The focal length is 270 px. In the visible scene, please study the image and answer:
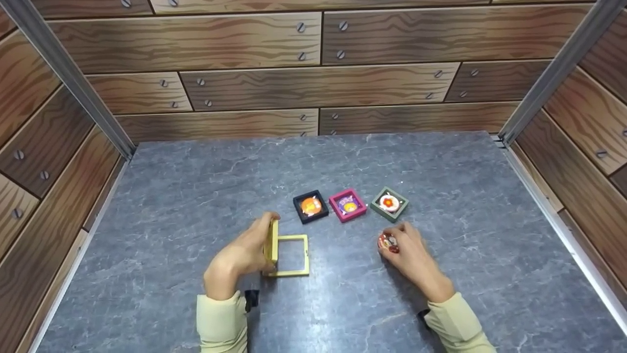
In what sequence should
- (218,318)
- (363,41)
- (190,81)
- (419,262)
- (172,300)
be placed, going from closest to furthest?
(218,318) < (419,262) < (172,300) < (363,41) < (190,81)

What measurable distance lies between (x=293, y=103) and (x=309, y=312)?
1.705 ft

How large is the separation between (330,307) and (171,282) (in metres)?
0.339

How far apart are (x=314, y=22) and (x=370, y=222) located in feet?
1.562

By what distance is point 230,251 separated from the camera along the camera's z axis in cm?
43.2

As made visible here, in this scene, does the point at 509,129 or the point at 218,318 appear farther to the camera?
the point at 509,129

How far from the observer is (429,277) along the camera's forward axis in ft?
1.522

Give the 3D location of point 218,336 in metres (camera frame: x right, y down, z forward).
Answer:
(-0.123, 0.241, 0.387)

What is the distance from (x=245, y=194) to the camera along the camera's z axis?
0.702m

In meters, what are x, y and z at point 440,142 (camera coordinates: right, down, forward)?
(0.420, -0.087, 0.814)

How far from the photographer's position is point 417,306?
53.2 cm

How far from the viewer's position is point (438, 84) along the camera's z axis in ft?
2.332

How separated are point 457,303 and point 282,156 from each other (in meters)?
0.535

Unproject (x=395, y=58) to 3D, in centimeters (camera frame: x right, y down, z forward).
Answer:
(22.6, -27.5, 65.4)

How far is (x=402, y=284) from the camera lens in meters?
0.558

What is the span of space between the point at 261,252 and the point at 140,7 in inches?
21.61

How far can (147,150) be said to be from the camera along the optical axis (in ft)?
2.653

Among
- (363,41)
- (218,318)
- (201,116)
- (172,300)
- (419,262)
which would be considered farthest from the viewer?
(201,116)

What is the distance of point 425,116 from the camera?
0.800 metres

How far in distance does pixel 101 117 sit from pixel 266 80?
46.2cm

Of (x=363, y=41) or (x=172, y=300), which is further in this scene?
(x=363, y=41)

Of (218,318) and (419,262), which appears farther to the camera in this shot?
(419,262)

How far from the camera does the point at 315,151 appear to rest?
2.612ft
